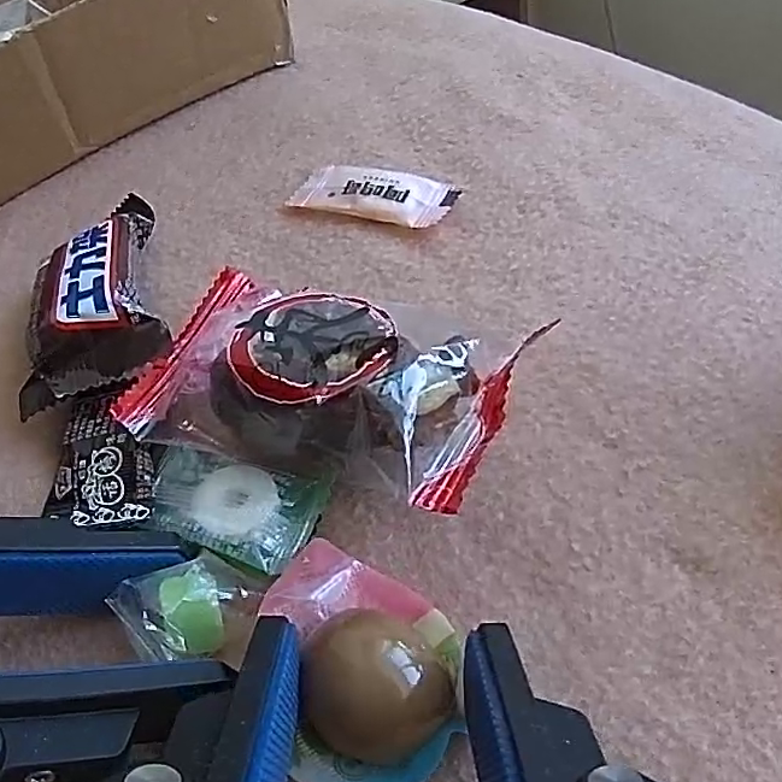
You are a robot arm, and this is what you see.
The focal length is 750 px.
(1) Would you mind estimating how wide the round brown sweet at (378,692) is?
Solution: 0.9 in
